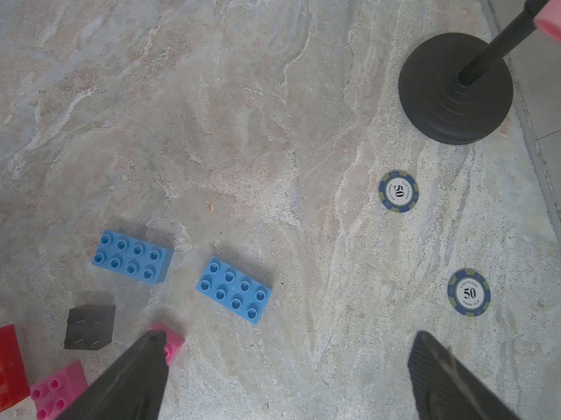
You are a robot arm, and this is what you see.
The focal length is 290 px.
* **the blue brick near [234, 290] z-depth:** 0.26 m
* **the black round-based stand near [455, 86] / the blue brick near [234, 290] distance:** 0.29 m
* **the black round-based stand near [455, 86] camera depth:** 0.29 m
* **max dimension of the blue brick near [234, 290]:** 0.06 m
